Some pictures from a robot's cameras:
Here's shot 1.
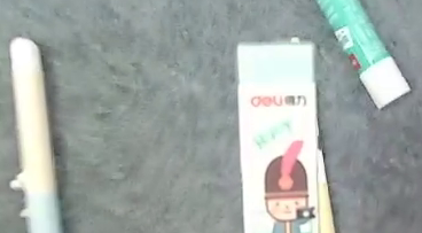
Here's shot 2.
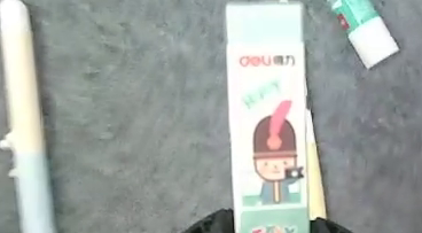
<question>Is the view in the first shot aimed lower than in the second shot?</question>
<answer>no</answer>
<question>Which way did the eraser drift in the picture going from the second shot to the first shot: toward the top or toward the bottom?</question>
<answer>toward the bottom</answer>
